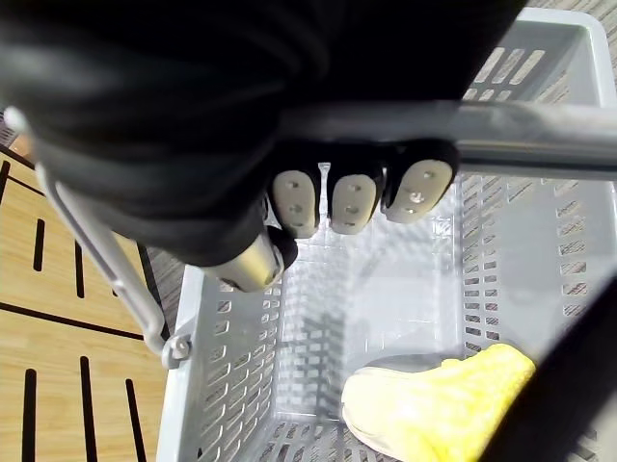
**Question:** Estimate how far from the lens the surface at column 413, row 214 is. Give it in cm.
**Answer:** 9.4 cm or so.

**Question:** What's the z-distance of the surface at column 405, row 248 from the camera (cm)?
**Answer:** It's about 34.7 cm away.

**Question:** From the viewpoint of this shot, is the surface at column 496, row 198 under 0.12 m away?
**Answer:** no

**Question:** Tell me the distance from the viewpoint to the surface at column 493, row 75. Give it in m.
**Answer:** Looks like 0.219 m.

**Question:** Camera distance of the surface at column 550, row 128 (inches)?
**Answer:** The camera is 2.8 in from the surface at column 550, row 128.

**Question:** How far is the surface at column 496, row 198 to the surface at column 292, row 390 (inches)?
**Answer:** Around 11.3 in, point to point.

